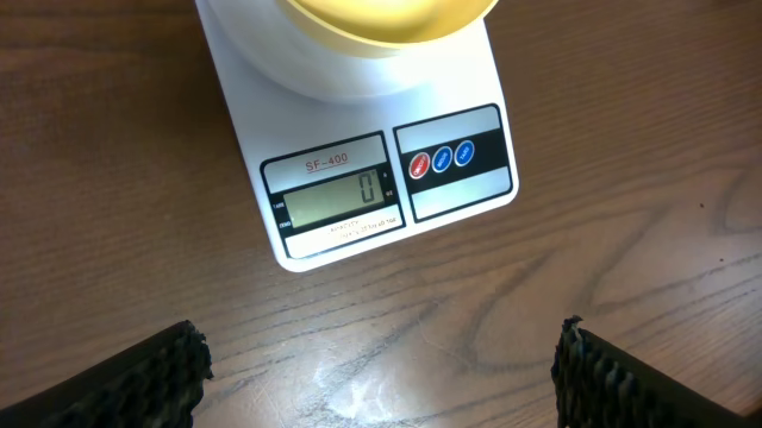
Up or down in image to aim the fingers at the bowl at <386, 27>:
Up
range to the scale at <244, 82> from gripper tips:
15.2 centimetres
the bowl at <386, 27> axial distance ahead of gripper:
13.8 centimetres
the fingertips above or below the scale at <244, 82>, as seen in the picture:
Below
